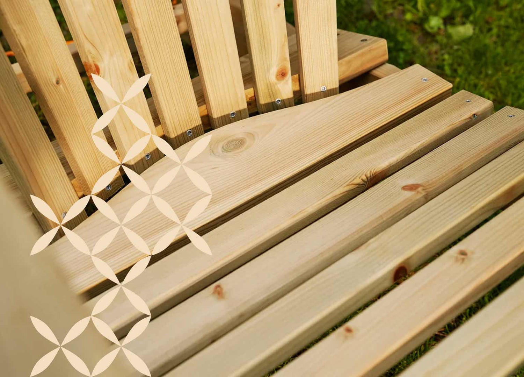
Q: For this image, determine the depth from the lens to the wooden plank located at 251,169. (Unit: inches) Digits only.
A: 36.8
